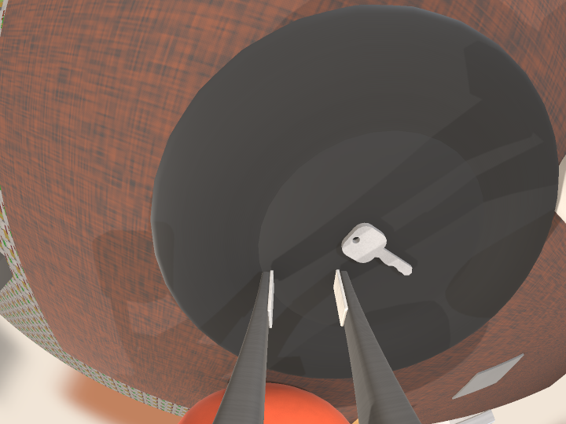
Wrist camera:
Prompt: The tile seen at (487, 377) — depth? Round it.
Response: roughly 0.26 metres

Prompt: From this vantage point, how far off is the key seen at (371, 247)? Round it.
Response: roughly 0.13 metres

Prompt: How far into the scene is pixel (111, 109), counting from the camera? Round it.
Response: roughly 0.10 metres

